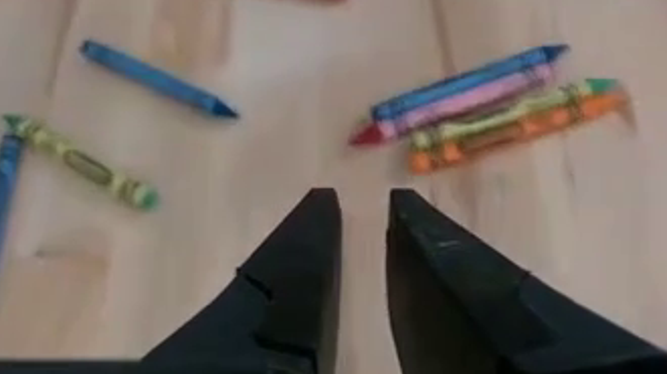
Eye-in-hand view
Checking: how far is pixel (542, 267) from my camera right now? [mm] 250 millimetres
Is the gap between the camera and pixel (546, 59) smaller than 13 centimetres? no
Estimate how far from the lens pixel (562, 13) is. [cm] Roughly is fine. 30 centimetres
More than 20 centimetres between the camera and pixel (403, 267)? no
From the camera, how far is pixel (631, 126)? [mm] 273 millimetres
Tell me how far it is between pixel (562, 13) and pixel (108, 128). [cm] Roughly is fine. 22 centimetres
